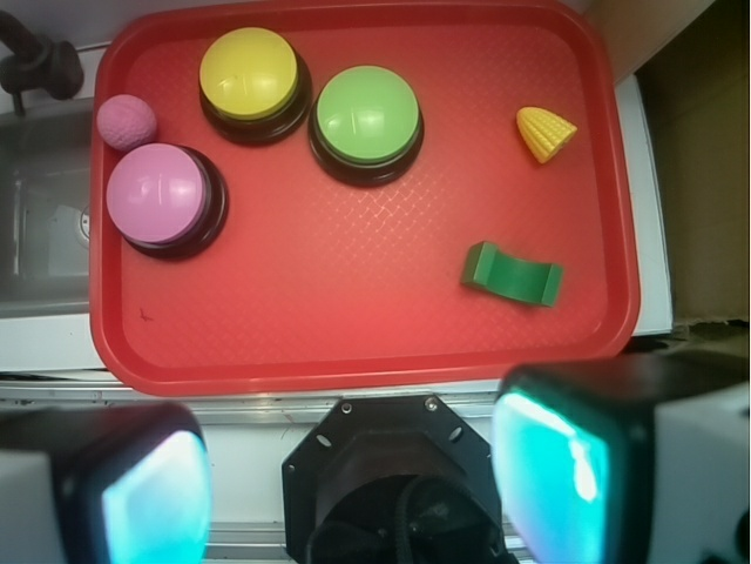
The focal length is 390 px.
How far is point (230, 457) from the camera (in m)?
0.295
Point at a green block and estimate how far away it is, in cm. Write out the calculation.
Position in the image: (511, 273)
Edges: (466, 260), (559, 290)
Apparent size = sqrt((559 - 466)^2 + (290 - 260)^2) = 98 px
Actual size ≈ 7.0 cm
Depth = focal length * actual size / apparent size = 390 * 7.0 / 98 = 27.9 cm
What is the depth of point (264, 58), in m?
0.267
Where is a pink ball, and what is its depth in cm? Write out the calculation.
Position in the image: (127, 121)
Edges: (98, 132), (153, 111)
Apparent size = sqrt((153 - 98)^2 + (132 - 111)^2) = 59 px
Actual size ≈ 4.3 cm
Depth = focal length * actual size / apparent size = 390 * 4.3 / 59 = 28.4 cm
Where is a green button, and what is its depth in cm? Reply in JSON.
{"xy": [365, 114], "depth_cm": 26.9}
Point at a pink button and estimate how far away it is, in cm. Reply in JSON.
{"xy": [162, 197], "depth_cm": 26.1}
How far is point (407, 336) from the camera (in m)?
0.294
